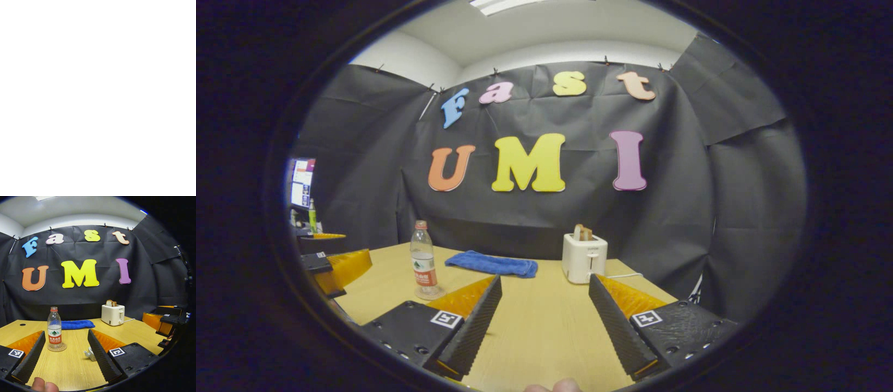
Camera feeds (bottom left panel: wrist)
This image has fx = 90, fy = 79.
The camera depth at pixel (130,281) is 0.823 meters.
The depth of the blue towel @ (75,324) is 0.514 meters.
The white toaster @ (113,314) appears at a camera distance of 0.531 meters.
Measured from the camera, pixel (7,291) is 0.470 meters away.
